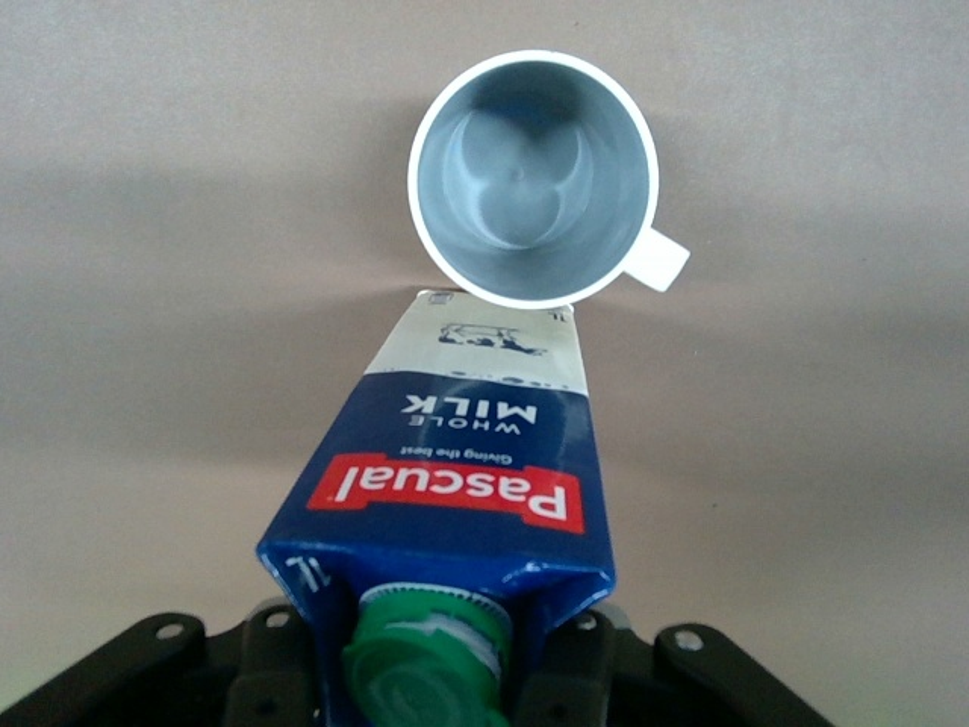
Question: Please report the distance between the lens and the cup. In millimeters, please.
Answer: 272

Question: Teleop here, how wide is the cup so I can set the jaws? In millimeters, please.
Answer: 79

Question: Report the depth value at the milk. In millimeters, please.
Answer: 136

